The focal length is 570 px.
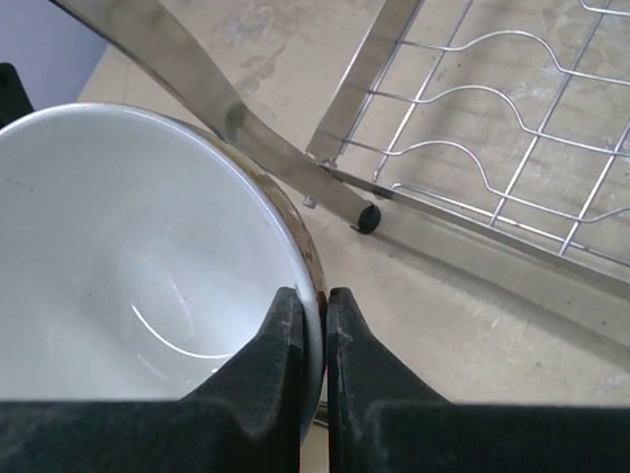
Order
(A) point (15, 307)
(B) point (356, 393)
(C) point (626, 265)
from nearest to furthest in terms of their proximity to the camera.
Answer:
(B) point (356, 393) < (A) point (15, 307) < (C) point (626, 265)

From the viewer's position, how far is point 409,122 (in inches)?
16.28

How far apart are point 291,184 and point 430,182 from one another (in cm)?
10.5

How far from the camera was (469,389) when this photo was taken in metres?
0.33

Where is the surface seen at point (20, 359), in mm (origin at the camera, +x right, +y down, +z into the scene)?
(-88, 37, 170)

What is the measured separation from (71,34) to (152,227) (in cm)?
65.7

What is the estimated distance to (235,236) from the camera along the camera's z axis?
0.541 feet

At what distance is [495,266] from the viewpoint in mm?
344

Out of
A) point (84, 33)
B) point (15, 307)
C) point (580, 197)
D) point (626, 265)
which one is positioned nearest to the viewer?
point (15, 307)

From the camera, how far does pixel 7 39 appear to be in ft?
2.22

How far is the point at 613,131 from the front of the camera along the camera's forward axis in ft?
1.07

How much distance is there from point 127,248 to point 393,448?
155mm

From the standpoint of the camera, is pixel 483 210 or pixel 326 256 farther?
pixel 326 256

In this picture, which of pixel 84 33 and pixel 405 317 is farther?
pixel 84 33

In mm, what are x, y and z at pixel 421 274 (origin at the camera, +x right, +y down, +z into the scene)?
(69, 25, 370)

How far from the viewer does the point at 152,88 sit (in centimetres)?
62.8

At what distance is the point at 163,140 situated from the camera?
14.3 centimetres

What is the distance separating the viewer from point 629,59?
0.34 m

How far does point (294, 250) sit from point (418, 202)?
20.6 cm

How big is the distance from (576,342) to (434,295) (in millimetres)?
89

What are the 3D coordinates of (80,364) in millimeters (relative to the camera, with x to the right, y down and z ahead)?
(-72, 40, 176)

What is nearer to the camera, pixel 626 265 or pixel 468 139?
pixel 626 265

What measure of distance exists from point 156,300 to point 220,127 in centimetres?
11.0
